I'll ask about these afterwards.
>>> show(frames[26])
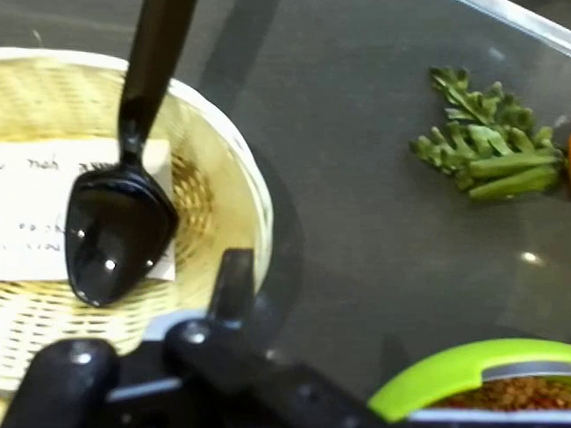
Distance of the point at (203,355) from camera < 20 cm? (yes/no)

Yes

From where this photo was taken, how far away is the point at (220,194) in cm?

32.9 cm

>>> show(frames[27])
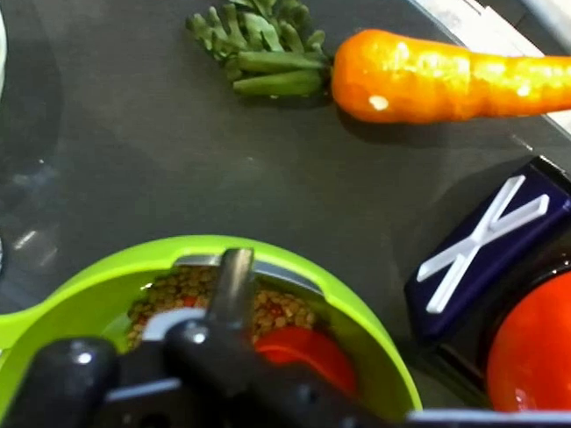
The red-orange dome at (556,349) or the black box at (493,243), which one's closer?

The red-orange dome

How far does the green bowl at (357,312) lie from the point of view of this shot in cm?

25.6 cm

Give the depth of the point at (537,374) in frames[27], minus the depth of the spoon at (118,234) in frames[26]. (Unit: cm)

-9.0 cm

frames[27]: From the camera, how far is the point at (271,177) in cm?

33.0 cm

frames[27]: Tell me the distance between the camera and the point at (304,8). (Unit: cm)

28.8 cm

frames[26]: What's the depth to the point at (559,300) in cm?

33.1 cm

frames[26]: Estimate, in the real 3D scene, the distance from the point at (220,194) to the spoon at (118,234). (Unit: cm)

5.4 cm

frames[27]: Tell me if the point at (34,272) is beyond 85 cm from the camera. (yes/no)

No

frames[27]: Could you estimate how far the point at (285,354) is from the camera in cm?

30.9 cm

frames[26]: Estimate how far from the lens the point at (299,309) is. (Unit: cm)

35.9 cm

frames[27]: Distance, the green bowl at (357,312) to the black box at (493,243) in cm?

7.0 cm

